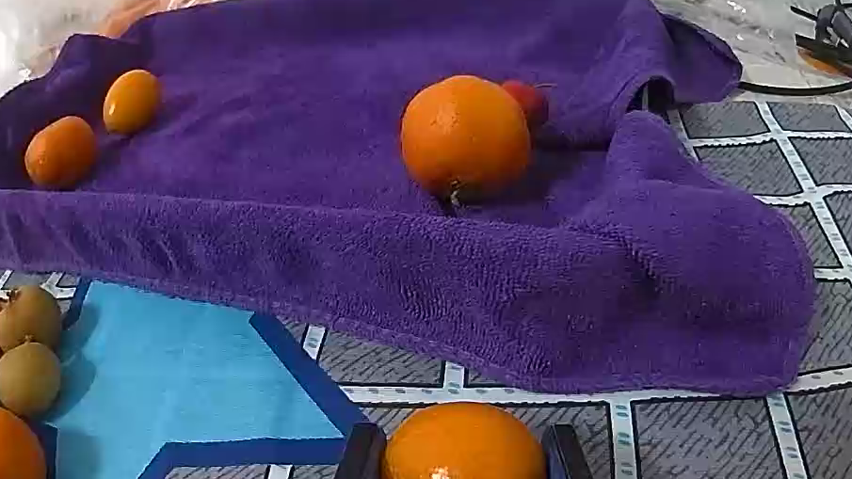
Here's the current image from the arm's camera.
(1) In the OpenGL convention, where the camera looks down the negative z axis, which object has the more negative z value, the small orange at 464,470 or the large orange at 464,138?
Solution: the large orange
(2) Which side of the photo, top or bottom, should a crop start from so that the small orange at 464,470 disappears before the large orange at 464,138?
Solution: bottom
